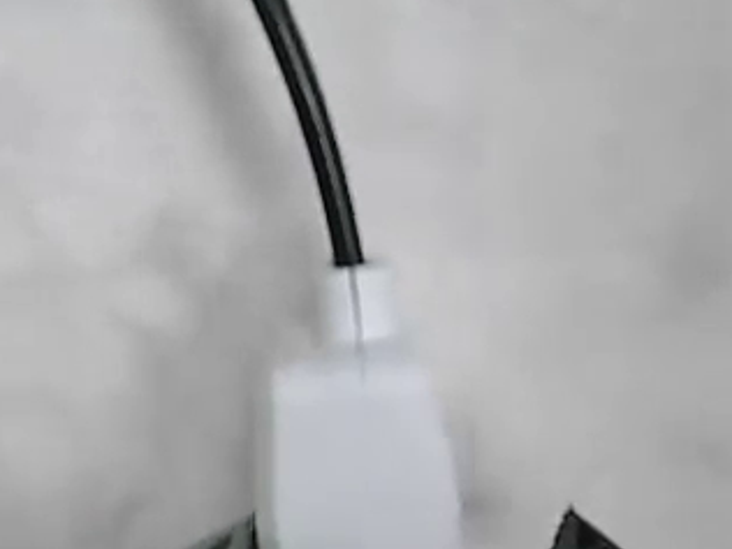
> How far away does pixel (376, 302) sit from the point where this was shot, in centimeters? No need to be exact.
Maybe 13 cm.
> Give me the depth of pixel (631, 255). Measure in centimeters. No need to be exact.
Pixel (631, 255) sits about 14 cm away.
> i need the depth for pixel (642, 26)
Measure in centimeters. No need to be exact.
Looks like 14 cm.
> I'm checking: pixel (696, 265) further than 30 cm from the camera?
No.
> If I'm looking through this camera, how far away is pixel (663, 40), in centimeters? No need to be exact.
Its depth is about 14 cm.
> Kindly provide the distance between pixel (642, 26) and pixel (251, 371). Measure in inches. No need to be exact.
Roughly 3 in in a straight line.
